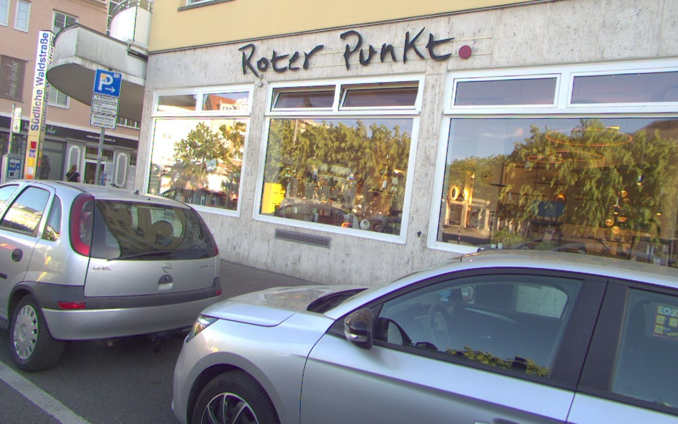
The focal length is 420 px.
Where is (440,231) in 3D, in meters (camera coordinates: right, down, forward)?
(1.57, 0.28, 6.46)

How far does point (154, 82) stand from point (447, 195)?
763 centimetres

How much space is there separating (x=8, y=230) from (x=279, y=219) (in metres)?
4.59

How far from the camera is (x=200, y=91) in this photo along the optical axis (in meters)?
9.39

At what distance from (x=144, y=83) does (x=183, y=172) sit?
2.32 meters

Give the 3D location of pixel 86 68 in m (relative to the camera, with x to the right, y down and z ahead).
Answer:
(-5.48, -3.00, 9.39)

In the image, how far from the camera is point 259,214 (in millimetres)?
8290

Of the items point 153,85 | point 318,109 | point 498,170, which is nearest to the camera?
point 318,109

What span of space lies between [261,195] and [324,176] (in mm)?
21545

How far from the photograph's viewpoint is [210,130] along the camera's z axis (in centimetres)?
1170

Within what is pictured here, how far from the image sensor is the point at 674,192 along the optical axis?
7863 millimetres

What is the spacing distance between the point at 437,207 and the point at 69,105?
25149 millimetres

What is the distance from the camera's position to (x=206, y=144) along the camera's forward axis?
11635mm

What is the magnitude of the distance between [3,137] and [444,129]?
1009 inches

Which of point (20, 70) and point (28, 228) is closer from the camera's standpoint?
point (28, 228)

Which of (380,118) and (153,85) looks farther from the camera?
(153,85)

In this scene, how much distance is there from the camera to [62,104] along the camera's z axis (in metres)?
24.4

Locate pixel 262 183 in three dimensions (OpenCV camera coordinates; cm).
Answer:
(-148, -53, 827)

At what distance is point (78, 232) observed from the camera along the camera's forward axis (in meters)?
3.28

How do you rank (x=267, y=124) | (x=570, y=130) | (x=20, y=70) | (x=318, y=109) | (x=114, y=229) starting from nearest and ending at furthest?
(x=114, y=229)
(x=570, y=130)
(x=318, y=109)
(x=267, y=124)
(x=20, y=70)

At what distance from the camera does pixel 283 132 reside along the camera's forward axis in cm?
868

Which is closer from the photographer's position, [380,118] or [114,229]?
[114,229]

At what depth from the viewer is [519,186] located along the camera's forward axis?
18.5 m
